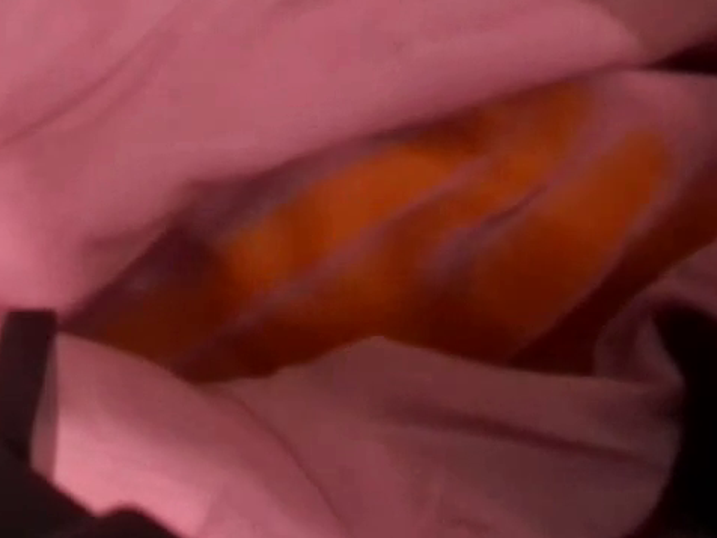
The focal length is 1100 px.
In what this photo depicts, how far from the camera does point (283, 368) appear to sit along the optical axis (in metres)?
0.163

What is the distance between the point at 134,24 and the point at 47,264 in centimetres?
3.8

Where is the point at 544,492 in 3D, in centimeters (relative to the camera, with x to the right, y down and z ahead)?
(2.3, 2.8, 15.1)

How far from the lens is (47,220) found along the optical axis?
0.159 meters

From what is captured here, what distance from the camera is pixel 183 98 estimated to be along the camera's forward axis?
15.7 centimetres

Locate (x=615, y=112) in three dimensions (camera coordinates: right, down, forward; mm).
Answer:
(33, -21, 156)

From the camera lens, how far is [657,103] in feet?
0.509

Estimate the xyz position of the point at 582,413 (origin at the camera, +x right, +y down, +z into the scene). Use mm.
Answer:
(28, 19, 154)

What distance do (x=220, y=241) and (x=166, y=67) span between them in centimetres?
2.7

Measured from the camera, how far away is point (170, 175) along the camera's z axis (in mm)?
157

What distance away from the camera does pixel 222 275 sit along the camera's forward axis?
16.5 centimetres

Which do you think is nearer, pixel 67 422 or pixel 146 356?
pixel 67 422

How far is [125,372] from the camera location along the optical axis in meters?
0.151

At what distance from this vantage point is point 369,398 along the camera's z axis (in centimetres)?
15.4

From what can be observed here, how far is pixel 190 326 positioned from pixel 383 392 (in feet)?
0.105

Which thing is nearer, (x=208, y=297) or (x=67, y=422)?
(x=67, y=422)

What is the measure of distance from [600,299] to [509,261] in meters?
0.013

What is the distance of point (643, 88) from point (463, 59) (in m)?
0.024

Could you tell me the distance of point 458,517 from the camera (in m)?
0.148
